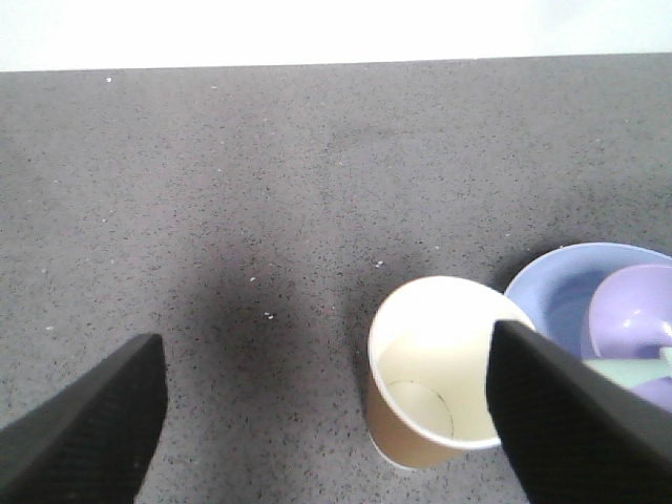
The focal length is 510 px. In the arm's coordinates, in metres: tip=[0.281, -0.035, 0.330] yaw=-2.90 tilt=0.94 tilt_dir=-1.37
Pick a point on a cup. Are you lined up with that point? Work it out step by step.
Cup: at (435, 371)
Where the gripper would land if lowered straight down: (290, 489)
Error right in the picture ~ 0.091 m
Error up in the picture ~ 0.066 m
Picture right, in the arm's axes = (cos(yaw), sin(yaw)) = (cos(-2.90), sin(-2.90)) = (-0.971, -0.239)
Picture up, in the arm's axes = (-sin(yaw), cos(yaw)) = (0.239, -0.971)
Move = error right * picture right + error up * picture up = 0.091 * (-0.971, -0.239) + 0.066 * (0.239, -0.971) = (-0.073, -0.086) m
Goal = tip + move = (0.281, -0.035) + (-0.073, -0.086) = (0.208, -0.121) m
Length of the move = sqrt((-0.073)**2 + (-0.086)**2) = 0.113 m
Lined up (within 0.02 m)? 0.113 >= 0.02, so no
